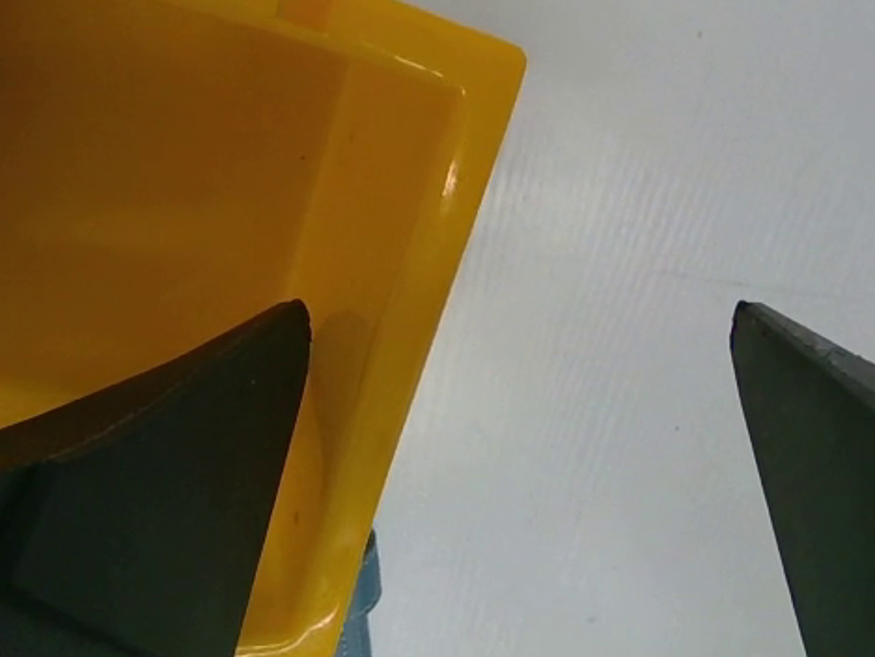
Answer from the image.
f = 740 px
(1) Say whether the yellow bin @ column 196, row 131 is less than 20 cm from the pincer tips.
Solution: yes
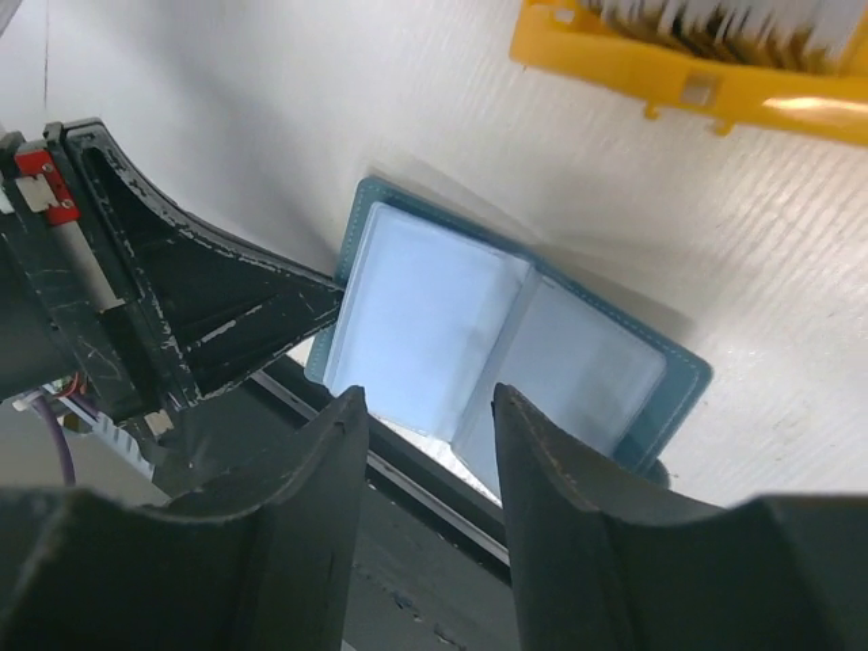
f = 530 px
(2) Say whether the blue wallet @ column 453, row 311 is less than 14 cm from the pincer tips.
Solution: yes
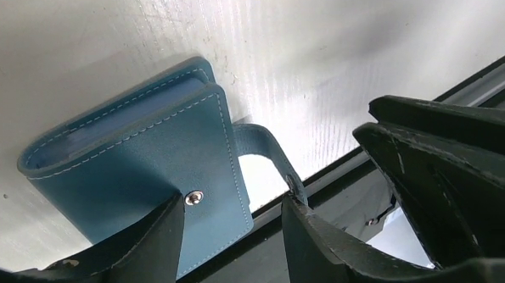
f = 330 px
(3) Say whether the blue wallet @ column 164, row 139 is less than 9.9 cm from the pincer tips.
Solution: yes
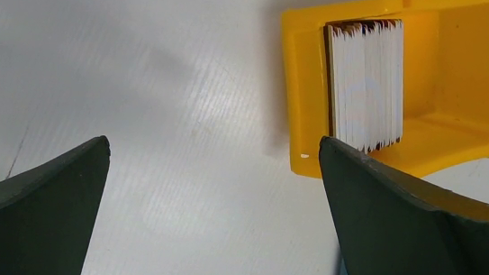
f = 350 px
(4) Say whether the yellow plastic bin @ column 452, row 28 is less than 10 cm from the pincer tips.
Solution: no
